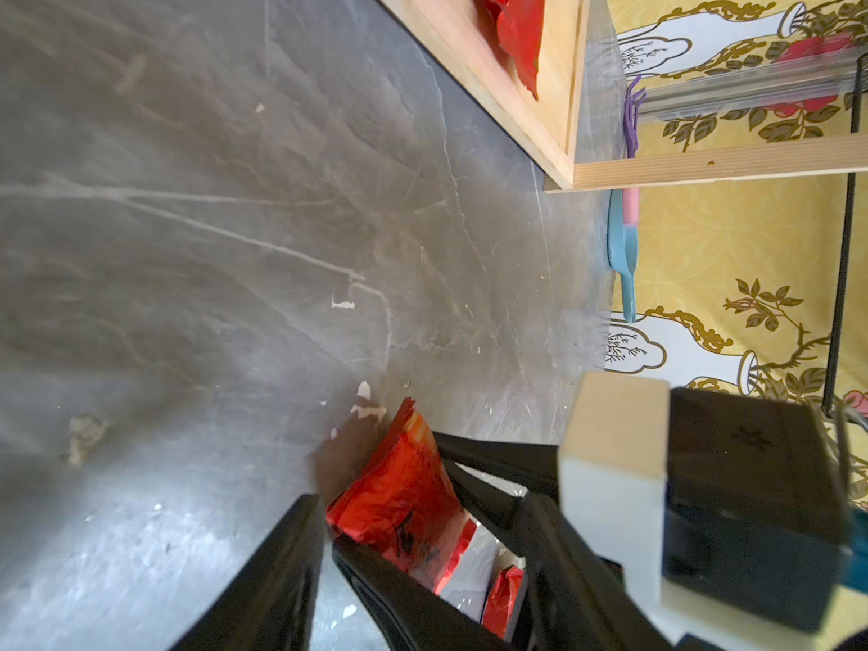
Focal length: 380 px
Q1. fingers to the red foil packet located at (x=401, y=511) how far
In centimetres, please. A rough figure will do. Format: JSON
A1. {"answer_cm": 6}

